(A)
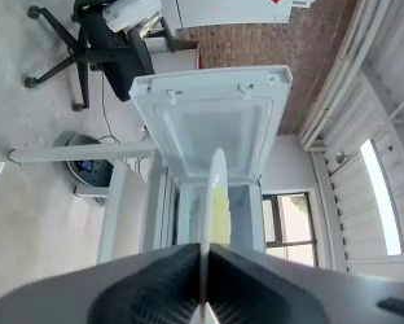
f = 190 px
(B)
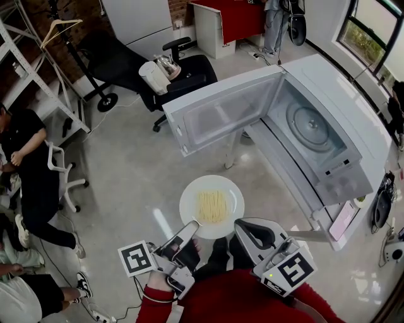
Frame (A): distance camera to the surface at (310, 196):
3.23 m.
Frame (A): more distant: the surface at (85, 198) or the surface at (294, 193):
The surface at (294, 193).
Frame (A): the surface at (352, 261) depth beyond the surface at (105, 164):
1.03 m.
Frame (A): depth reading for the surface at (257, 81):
0.26 m.
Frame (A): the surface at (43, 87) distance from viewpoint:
0.76 m.
